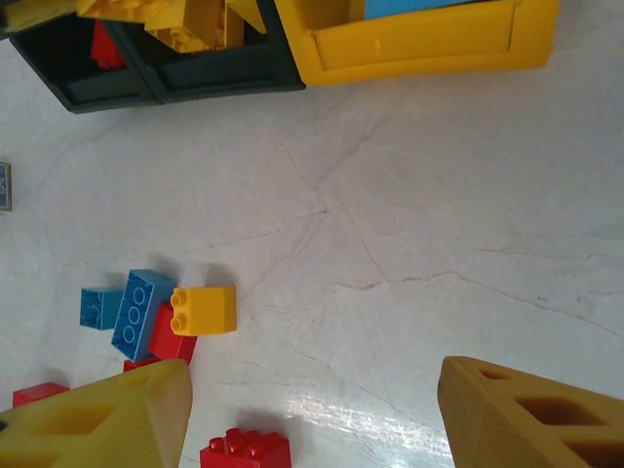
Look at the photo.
If a grasp were aimed at the exact centre of this view, on which side of the gripper would the blue plastic brick seen at column 148, row 290 be, left or right?
Left.
Quick one: tapping the blue plastic brick seen at column 148, row 290 to move it farther from the red lego seen at column 250, row 448. left or right side, as seen in the image?
Right.
Does a band rising from the image's bottom edge touch the red lego seen at column 250, row 448 before it touches the blue plastic brick seen at column 148, row 290?
Yes.
